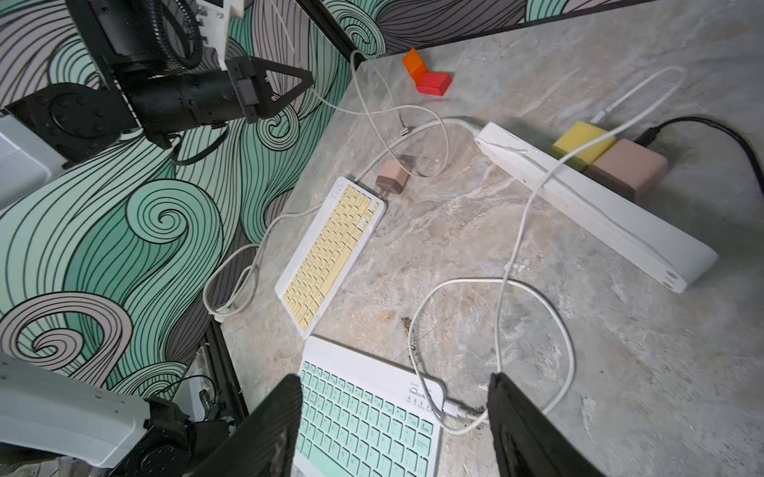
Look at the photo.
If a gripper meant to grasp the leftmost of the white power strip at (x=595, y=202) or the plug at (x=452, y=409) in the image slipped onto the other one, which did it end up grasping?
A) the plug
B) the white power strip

B

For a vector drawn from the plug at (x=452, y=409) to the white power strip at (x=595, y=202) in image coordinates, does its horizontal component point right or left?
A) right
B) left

A

